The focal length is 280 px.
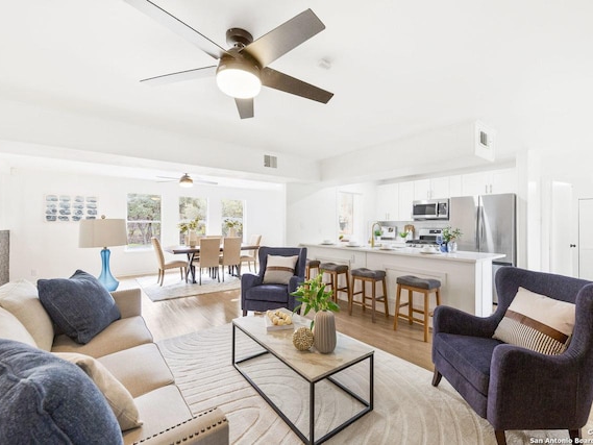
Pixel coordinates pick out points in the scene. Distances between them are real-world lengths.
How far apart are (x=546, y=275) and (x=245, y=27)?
2574mm

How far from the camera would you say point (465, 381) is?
5.42ft

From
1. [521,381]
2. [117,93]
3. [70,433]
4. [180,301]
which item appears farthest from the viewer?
[180,301]

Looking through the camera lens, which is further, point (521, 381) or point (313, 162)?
point (313, 162)

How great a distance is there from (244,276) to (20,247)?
17.1 feet

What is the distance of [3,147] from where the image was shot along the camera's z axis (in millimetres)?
3077

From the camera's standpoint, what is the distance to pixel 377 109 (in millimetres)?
2905

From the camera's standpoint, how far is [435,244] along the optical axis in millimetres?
5541

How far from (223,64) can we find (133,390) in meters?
1.79

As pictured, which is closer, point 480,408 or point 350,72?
point 480,408

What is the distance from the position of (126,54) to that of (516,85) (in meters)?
3.06

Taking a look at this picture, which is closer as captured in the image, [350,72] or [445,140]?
[350,72]

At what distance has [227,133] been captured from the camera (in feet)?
12.3

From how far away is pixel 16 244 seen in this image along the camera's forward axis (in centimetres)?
576

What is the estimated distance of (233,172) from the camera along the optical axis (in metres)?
4.30

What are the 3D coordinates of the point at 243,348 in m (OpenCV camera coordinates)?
(-0.52, 1.24, 2.81)

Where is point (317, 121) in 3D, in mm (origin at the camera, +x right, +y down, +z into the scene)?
(251, -1174, 3257)

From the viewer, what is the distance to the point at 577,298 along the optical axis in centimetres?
144

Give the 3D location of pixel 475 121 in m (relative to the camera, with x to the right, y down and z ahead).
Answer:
(2.02, -1.14, 3.06)

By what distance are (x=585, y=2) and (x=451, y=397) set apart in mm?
2509

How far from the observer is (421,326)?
331 cm

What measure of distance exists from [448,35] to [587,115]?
2350 mm

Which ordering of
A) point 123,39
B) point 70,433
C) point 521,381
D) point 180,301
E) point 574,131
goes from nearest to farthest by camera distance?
point 70,433, point 521,381, point 123,39, point 574,131, point 180,301
